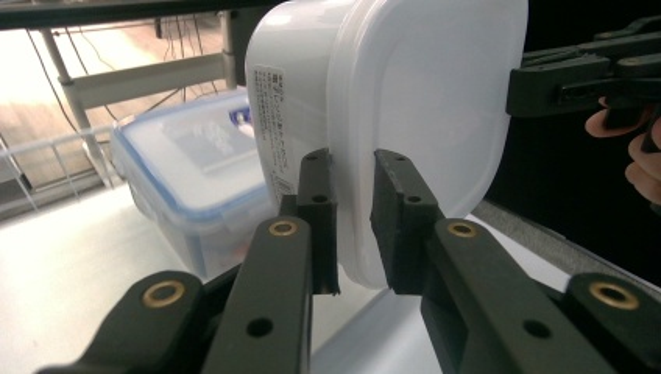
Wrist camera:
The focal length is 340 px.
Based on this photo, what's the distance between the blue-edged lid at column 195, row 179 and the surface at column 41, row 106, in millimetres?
approx. 2369mm
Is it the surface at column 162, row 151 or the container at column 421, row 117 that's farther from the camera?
the surface at column 162, row 151
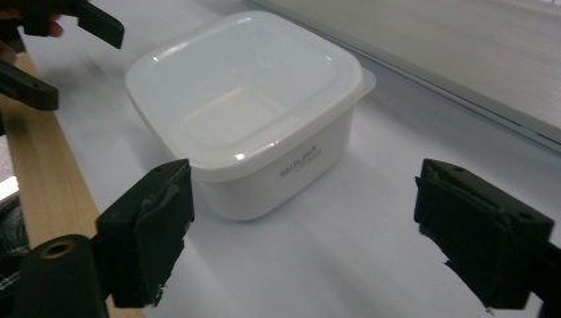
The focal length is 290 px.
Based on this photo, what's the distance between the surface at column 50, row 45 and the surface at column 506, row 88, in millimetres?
approx. 477mm
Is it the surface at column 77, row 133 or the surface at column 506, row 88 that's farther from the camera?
the surface at column 77, row 133
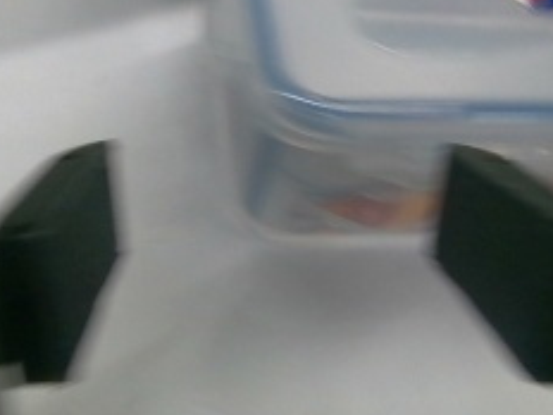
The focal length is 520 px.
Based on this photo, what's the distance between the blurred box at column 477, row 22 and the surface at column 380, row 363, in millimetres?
approx. 97mm
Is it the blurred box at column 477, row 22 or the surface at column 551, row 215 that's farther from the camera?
the blurred box at column 477, row 22
